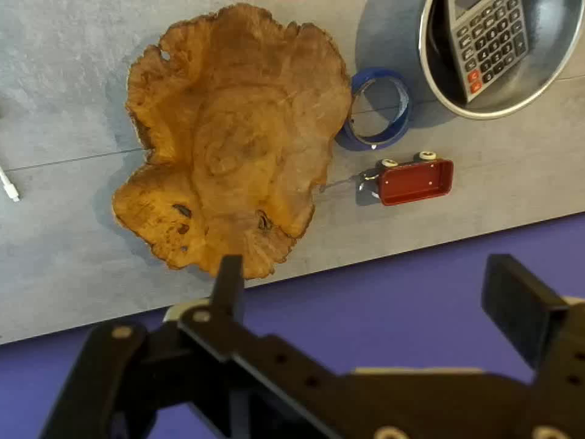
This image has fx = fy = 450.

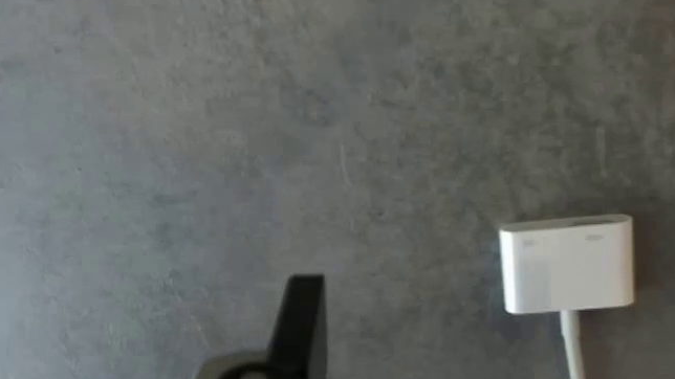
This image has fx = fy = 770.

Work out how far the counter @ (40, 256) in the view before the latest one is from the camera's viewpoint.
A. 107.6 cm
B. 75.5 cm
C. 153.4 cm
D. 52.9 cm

D

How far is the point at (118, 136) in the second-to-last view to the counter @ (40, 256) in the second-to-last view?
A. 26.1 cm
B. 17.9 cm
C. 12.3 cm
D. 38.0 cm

B

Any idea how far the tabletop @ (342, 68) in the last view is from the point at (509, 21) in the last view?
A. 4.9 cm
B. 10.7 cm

A

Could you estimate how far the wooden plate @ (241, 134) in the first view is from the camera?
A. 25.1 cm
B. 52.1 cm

B

